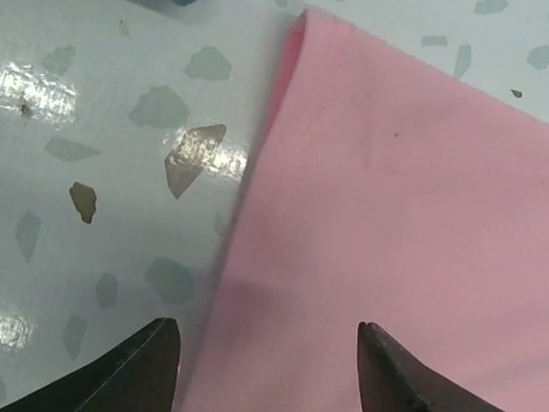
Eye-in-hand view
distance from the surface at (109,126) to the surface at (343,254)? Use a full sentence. The vector from the surface at (109,126) to the surface at (343,254) has a length of 9.0 cm.
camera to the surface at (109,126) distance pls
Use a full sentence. The surface at (109,126) lies at roughly 16.5 cm from the camera.
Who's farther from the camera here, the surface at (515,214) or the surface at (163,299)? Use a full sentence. Depth comparison of the surface at (515,214) and the surface at (163,299): the farther is the surface at (515,214).
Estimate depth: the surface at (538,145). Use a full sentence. The distance between the lens and the surface at (538,145) is 21.1 cm.
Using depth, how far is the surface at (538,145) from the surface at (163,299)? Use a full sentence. Measured point to point, the surface at (538,145) and the surface at (163,299) are 15.9 cm apart.
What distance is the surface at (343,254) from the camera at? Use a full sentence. Judging by eye, the surface at (343,254) is 19.0 cm from the camera.
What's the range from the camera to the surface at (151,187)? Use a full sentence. From the lens, the surface at (151,187) is about 17.0 cm away.
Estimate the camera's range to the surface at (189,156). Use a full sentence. Relative to the camera, the surface at (189,156) sits at a depth of 17.2 cm.
